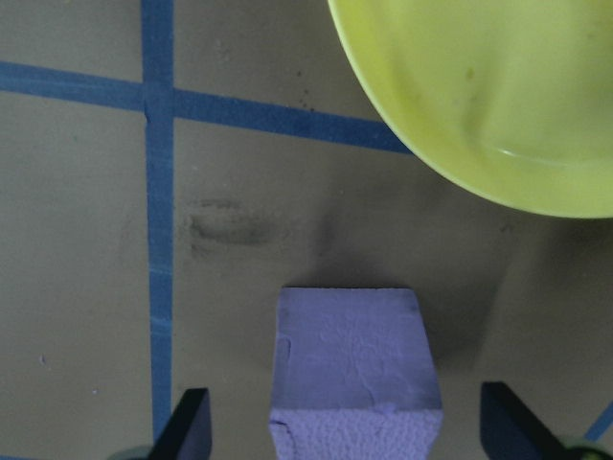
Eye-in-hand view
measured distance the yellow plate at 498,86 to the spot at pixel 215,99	94 millimeters
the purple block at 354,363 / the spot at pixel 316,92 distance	95 millimeters
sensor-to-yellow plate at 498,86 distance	144 millimeters
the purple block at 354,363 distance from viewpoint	156 millimeters
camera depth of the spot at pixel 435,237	181 millimeters
